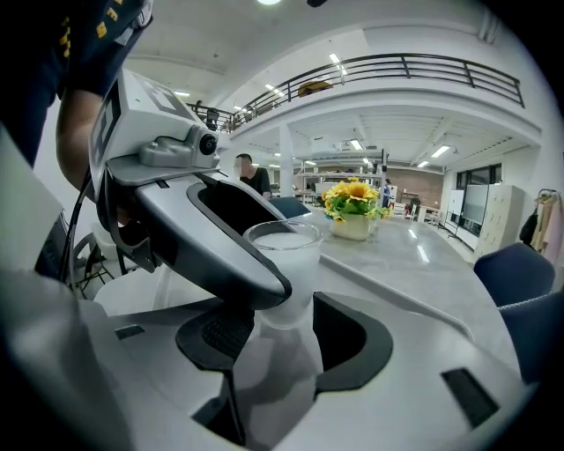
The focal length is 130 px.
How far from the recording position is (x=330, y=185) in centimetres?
256.8

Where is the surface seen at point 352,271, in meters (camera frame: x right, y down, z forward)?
(0.101, 0.065, 0.175)

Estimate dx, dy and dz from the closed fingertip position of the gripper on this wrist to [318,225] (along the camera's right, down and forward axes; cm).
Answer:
(15.2, -6.2, 42.7)

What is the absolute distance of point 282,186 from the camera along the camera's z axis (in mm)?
3225

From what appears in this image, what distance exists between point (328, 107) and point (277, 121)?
4.201ft

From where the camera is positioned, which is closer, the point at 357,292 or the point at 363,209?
the point at 357,292

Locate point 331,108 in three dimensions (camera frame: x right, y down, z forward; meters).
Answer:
(0.913, -2.224, 1.919)

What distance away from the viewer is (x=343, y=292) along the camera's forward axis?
0.163m

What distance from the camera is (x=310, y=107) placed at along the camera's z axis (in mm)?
2126

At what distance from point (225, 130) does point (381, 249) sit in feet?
19.080

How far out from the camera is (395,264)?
234 millimetres

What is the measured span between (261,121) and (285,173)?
1597 mm

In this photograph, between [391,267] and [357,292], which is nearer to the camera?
[357,292]

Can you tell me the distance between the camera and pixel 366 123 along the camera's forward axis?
243.6 cm

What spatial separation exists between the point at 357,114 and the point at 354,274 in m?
3.088

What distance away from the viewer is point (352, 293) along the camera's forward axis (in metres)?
0.157

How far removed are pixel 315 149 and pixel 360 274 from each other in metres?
2.836

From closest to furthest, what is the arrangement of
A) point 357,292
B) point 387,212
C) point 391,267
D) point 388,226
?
1. point 357,292
2. point 391,267
3. point 387,212
4. point 388,226

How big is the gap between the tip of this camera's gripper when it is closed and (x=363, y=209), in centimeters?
32.9

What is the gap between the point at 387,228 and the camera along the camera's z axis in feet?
1.582

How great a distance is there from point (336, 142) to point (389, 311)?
9.856 ft

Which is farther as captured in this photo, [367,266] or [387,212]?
[387,212]

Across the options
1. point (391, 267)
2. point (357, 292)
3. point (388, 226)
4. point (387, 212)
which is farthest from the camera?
point (388, 226)

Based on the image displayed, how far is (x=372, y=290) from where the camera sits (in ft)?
0.479

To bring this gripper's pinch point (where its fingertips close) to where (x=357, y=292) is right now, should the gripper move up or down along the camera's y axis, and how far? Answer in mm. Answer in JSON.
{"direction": "down", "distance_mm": 36}

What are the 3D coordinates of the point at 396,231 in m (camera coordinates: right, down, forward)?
(0.460, 0.017, 0.446)
